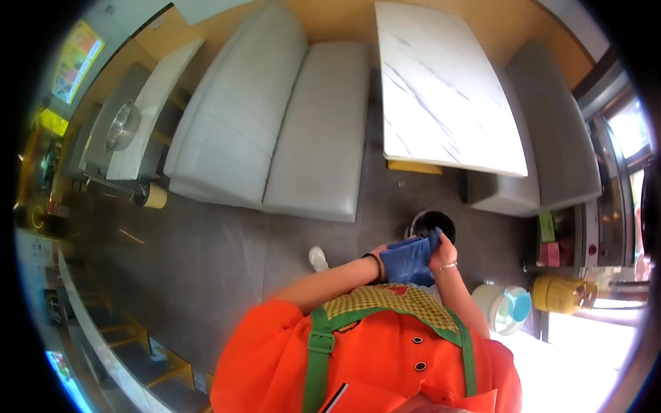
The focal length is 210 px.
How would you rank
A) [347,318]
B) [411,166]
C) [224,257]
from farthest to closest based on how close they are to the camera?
[224,257], [411,166], [347,318]

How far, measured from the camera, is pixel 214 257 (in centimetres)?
144.2

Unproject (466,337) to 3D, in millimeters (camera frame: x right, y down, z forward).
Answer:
(168, 161, 200)

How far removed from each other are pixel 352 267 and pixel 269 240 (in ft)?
3.25

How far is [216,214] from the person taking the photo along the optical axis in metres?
1.40

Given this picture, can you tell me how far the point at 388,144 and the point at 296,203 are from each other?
1.693ft

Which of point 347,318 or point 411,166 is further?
point 411,166

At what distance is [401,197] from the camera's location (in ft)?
4.27

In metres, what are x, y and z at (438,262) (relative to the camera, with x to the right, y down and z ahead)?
(0.228, 0.110, 0.428)

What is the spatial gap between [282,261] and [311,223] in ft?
1.04

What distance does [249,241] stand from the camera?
52.70 inches

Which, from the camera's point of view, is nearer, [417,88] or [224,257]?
[417,88]

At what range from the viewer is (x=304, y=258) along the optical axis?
4.158ft

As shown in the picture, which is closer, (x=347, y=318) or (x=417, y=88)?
(x=347, y=318)

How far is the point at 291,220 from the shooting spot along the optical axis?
48.86 inches

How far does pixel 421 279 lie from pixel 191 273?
192.2 cm

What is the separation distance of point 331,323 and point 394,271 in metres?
0.23

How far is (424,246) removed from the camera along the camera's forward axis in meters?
0.44

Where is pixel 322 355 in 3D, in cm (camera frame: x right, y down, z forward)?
(-1.5, 14.1, 17.5)

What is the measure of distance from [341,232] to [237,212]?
2.374 feet

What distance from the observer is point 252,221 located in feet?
4.31

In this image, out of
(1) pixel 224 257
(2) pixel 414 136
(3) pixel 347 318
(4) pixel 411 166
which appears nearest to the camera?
(3) pixel 347 318

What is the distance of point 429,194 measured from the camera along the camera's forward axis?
1.27 metres
